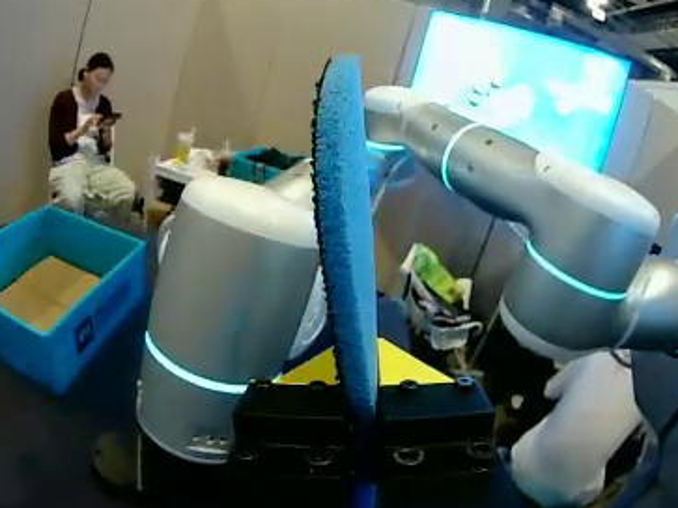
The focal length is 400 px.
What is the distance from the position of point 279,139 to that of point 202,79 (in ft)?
2.402

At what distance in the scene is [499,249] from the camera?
214.3 centimetres

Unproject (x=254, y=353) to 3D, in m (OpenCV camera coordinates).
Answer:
(-0.049, 0.060, 0.225)

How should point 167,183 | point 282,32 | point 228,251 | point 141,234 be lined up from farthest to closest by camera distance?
point 282,32 → point 167,183 → point 141,234 → point 228,251

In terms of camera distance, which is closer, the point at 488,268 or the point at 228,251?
the point at 228,251

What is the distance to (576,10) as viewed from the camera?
16.186ft

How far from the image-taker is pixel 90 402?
1.771 ft

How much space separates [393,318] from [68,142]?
1972 millimetres

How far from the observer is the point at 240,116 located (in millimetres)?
2439

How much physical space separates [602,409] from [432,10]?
1993 mm

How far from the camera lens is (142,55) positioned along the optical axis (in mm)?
2140

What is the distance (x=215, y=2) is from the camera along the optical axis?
2219mm

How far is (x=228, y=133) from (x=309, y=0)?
3.355ft

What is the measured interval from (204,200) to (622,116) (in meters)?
2.509

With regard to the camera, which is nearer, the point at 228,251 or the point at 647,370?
the point at 228,251

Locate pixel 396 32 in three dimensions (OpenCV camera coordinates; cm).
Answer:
(32.3, -126.0, 199.0)

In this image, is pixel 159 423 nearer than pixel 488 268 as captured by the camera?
Yes

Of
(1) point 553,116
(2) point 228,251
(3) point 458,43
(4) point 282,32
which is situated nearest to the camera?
(2) point 228,251

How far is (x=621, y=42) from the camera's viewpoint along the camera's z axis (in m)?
4.880

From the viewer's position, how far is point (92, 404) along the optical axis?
53.9cm

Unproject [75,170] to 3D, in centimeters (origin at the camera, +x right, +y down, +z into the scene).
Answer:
(-151.7, -40.5, 186.1)

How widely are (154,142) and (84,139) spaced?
69.5 centimetres

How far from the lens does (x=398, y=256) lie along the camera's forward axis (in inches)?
93.36
